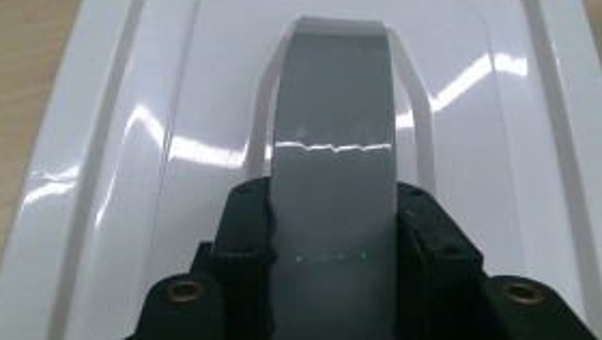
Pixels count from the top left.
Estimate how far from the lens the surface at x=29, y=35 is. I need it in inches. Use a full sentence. From the lens, the surface at x=29, y=35 is about 10.5 inches away.
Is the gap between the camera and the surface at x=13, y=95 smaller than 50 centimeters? yes
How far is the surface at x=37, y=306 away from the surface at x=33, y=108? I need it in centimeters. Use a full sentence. The surface at x=37, y=306 and the surface at x=33, y=108 sit about 16.3 centimeters from each other.
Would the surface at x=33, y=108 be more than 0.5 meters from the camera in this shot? no
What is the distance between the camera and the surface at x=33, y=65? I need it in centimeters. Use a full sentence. The surface at x=33, y=65 has a depth from the camera of 25.8 centimeters.
